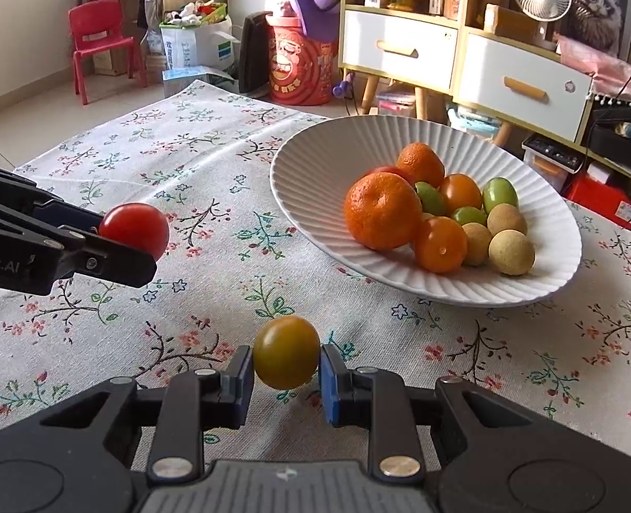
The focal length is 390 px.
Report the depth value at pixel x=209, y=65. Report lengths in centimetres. 141.5 centimetres
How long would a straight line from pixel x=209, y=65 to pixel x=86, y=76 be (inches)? 41.9 inches
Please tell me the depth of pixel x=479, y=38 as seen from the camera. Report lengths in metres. 0.826 metres
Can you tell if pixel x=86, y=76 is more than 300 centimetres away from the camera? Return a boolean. false
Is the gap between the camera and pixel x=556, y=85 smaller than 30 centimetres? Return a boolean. false
